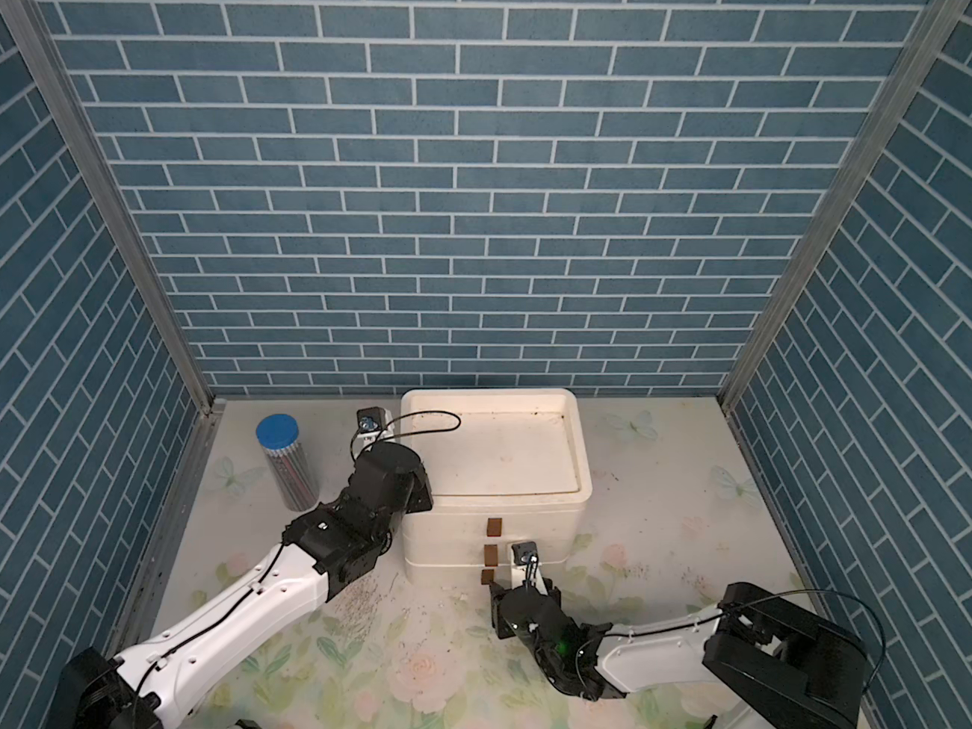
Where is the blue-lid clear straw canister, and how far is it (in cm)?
(279, 432), 90.3 cm
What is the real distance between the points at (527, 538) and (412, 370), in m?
0.540
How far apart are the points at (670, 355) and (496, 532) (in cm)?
64.7
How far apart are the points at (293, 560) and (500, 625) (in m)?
0.392
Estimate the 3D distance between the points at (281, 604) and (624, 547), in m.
0.693
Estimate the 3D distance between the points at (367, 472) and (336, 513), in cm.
6.9
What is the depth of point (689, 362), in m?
1.204
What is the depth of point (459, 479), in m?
0.796
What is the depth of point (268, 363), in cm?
119.6
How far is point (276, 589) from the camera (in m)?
0.504
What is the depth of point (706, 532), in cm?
102.8
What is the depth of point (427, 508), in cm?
71.6
